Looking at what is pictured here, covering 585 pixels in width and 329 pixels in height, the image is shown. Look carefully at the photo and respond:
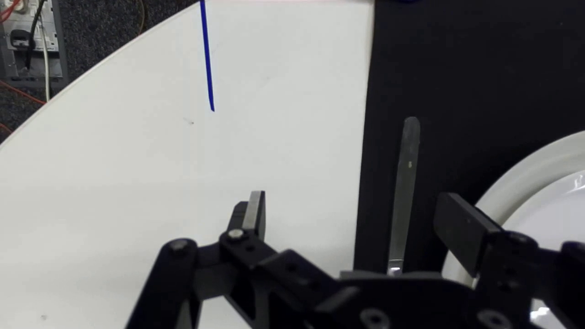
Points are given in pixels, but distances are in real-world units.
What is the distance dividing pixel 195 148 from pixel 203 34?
7.1cm

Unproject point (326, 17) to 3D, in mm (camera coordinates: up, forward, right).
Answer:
(93, 197, 24)

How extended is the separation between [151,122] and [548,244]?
1.025ft

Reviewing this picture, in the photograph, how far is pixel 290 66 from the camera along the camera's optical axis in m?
0.20

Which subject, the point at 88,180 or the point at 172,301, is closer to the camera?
the point at 172,301

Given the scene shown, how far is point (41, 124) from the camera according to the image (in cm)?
19.2

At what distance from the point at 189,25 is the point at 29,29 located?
0.93 m

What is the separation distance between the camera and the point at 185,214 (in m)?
0.22

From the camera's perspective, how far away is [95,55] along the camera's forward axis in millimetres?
844

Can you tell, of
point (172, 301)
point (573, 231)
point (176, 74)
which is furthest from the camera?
point (573, 231)

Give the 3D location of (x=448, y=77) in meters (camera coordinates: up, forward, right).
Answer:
(0.060, 0.216, 0.111)

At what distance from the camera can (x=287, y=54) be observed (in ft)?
0.66

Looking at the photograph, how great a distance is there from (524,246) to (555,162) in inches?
6.36

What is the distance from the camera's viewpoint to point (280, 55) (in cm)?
19.9

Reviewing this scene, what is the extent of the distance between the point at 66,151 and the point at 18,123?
92.3cm

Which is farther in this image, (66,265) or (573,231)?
(573,231)

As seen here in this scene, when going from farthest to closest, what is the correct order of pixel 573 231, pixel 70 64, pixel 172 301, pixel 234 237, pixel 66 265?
pixel 70 64 > pixel 573 231 > pixel 66 265 > pixel 234 237 > pixel 172 301

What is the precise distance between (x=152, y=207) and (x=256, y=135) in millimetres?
86

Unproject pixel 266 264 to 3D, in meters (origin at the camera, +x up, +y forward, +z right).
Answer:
(-0.029, 0.092, -0.006)

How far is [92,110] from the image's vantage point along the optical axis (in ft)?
0.64

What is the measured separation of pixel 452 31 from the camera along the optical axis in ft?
0.68

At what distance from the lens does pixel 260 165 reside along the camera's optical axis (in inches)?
8.51

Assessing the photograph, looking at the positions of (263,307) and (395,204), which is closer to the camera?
(263,307)
